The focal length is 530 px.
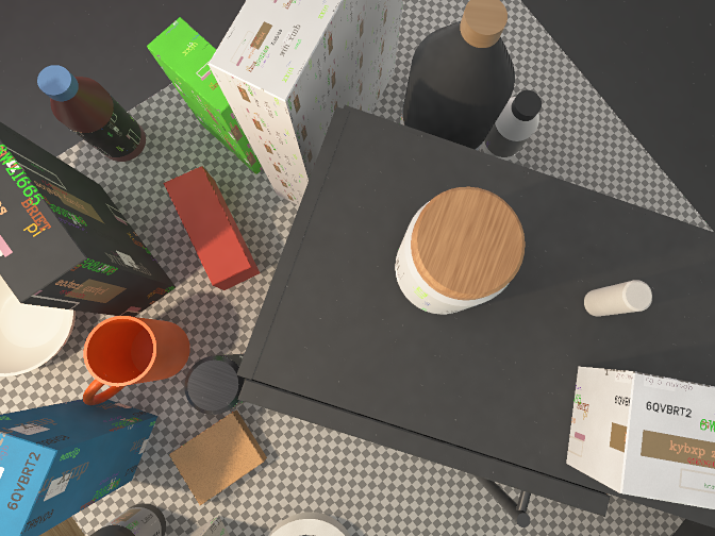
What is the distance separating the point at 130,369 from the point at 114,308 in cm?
7.7

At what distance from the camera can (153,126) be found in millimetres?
668

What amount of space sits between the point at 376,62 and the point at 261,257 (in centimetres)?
26.0

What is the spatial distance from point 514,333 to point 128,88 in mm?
1390

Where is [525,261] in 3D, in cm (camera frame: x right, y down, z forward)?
(11.8, -0.5, 36.1)

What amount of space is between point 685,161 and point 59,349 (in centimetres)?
153.9

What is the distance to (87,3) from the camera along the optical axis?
1.472 m

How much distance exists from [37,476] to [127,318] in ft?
0.520

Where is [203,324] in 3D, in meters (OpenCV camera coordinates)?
(-0.177, 0.066, 0.632)

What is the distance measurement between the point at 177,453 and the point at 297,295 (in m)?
0.332

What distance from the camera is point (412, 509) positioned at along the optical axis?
0.600 m

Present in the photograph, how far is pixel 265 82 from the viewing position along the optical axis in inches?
13.90

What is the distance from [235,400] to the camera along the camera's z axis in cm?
49.0

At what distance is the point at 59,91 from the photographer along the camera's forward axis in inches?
20.44

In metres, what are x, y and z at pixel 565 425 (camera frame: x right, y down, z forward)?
(0.141, 0.107, 0.344)

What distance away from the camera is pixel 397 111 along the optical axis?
2.202 ft

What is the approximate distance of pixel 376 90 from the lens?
2.052ft

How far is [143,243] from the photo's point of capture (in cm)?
64.4
